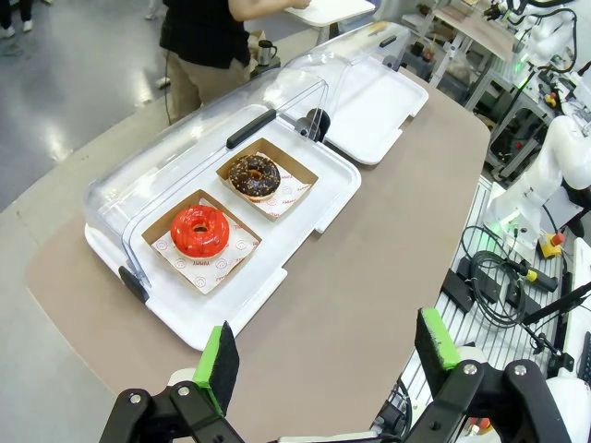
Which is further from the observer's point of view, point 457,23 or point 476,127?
point 457,23

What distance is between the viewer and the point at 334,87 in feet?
2.024

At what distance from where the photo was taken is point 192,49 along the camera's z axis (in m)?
0.818

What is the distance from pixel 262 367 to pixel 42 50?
10.220 ft

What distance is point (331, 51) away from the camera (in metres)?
0.616

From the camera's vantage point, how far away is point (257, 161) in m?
0.609

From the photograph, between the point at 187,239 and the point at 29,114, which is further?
the point at 29,114

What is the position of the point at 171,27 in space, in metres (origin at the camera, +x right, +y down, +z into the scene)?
(-0.354, -0.570, 0.792)

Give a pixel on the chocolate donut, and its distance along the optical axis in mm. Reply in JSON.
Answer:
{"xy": [255, 175], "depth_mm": 593}

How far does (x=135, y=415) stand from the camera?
0.250 ft

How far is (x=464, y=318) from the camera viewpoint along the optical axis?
0.739 meters

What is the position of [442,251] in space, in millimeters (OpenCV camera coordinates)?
(304, 52, 643)

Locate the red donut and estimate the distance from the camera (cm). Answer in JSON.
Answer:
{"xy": [199, 232], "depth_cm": 50.4}

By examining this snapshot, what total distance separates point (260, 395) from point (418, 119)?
796mm

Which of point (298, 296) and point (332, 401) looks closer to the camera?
point (332, 401)

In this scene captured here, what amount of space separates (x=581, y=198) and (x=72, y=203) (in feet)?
9.977

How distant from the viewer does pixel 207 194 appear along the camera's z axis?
1.783 ft

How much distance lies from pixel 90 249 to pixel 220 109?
307mm

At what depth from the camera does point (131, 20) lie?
234.1 centimetres
